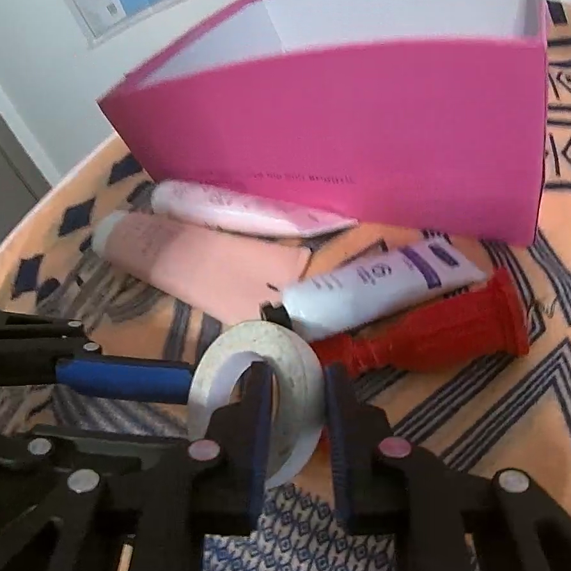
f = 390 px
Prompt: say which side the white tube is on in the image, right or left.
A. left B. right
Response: B

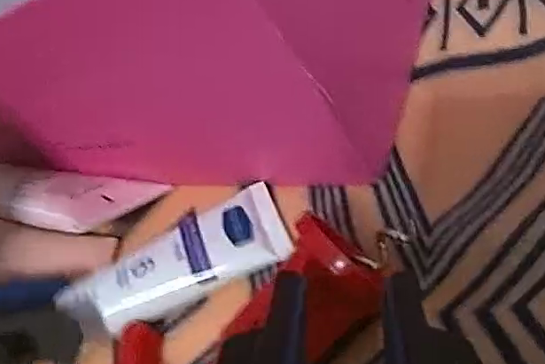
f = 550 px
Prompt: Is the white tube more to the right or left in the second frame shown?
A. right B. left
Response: B

